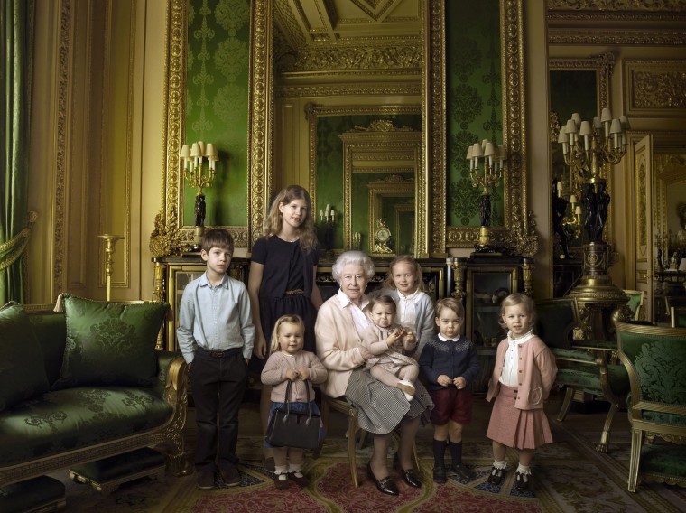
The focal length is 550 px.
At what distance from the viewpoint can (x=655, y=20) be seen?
7598mm

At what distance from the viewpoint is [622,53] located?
26.0 ft

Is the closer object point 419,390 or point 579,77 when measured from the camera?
point 419,390

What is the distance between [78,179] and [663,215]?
10728 millimetres

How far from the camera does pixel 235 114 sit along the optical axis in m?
5.46

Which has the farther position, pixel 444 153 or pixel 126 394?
pixel 444 153

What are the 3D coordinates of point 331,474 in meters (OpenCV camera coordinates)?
(-0.06, 1.24, 3.14)

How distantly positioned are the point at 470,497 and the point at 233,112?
4.13 meters

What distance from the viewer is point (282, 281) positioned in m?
3.47

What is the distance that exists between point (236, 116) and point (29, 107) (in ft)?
5.86

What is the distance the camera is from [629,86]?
7.94m

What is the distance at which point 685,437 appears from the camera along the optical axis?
2.81 m

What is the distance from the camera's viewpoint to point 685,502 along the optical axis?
9.02 feet

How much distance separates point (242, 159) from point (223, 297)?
104 inches

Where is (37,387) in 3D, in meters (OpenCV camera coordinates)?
(-1.53, 0.65, 2.77)

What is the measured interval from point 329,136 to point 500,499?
357 cm

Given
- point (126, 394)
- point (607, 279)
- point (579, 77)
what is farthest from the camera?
point (579, 77)

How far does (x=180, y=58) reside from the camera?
216 inches

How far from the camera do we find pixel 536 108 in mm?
5414

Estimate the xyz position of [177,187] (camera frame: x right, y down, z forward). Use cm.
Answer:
(-163, -68, 542)

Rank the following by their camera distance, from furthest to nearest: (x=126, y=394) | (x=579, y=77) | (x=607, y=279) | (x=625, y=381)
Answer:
1. (x=579, y=77)
2. (x=607, y=279)
3. (x=625, y=381)
4. (x=126, y=394)

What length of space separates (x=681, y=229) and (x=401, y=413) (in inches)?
431

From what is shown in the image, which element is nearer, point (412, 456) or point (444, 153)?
point (412, 456)
